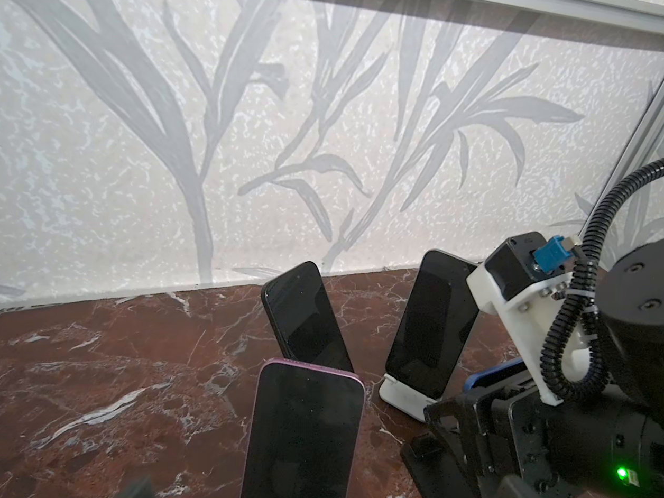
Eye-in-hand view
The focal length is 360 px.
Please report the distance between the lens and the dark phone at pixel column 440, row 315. about 14.8 inches
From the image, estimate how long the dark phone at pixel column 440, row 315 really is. about 5.7 inches
